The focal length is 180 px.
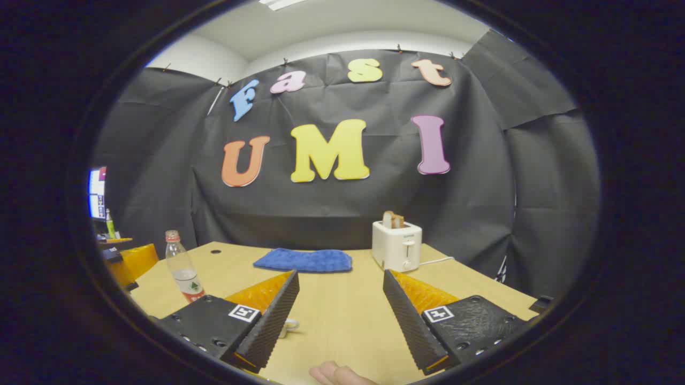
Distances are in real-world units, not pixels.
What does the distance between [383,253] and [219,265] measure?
63.7 cm

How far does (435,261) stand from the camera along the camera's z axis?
0.566 metres

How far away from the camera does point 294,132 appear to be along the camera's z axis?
0.787 metres

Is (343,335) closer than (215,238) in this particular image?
Yes

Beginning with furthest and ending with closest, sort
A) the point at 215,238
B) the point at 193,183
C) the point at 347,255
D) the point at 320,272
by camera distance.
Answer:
the point at 215,238 → the point at 193,183 → the point at 347,255 → the point at 320,272

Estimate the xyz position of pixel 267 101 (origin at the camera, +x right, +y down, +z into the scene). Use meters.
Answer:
(-0.419, -0.716, 0.795)

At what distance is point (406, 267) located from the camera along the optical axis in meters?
0.505

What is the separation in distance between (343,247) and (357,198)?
0.895ft

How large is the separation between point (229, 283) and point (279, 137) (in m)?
0.786

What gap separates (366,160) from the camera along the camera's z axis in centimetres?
73.2

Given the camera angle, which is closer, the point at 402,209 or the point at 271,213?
the point at 402,209

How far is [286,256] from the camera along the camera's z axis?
0.667 m

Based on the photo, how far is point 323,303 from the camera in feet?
1.243

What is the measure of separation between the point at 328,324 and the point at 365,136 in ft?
2.569

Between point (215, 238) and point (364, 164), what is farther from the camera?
point (215, 238)

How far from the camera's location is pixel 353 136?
731 millimetres

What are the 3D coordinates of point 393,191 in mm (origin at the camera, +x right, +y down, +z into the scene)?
(231, -83, 724)

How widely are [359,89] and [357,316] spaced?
3.418 feet

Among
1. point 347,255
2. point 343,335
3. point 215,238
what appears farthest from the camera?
point 215,238

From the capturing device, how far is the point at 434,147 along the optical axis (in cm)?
63.3

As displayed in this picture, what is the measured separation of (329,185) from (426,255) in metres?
0.540

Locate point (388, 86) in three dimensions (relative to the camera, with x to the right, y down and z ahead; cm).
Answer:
(25.2, -70.5, 66.9)

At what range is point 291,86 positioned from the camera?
76.2cm
